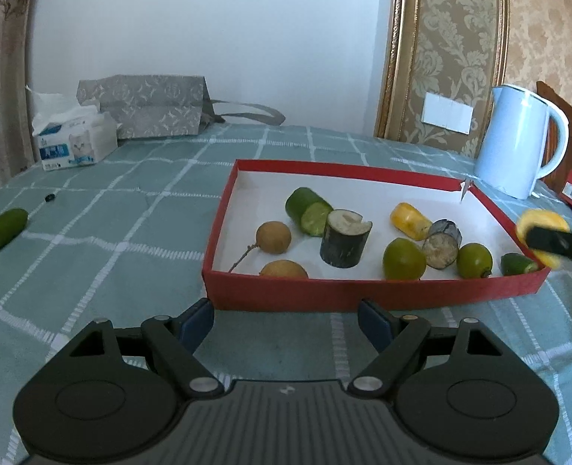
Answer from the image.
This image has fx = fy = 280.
Question: Estimate the distance that separates the point at [500, 172] and the point at [339, 312]. I need it in millimeters. Number only.
Answer: 518

Question: Estimate the distance that separates the point at [372, 108] and the point at [165, 37]. I need it in millimeters. Number only.
Answer: 630

Question: Estimate the distance that separates the point at [274, 365] and the point at [365, 250]. I need it in millimeters. Number only.
Answer: 133

Question: What's the depth to the point at [372, 108]? I need it in millimeters. Number only.
Answer: 692

Question: Need the closer of the point at [500, 172] and the point at [339, 312] to the camera.
Answer: point at [339, 312]

Question: Is it the case that the point at [365, 250] is closer to the camera than the point at [280, 283]? Answer yes or no.
Answer: No.

